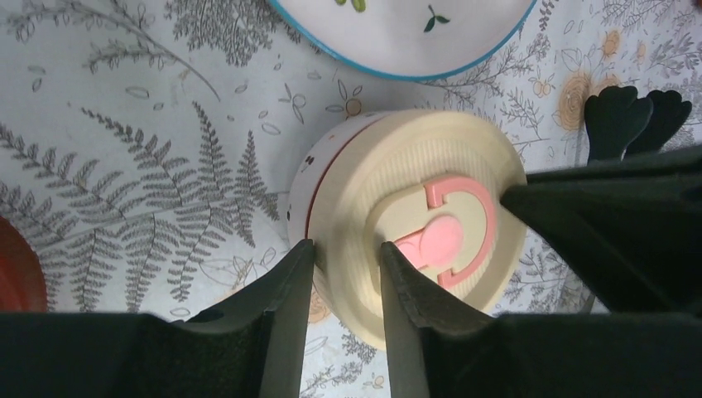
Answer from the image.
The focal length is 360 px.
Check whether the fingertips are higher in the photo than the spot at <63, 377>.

Yes.

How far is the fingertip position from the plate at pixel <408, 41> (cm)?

Approximately 11.9 cm.

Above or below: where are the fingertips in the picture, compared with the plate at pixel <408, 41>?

Below.

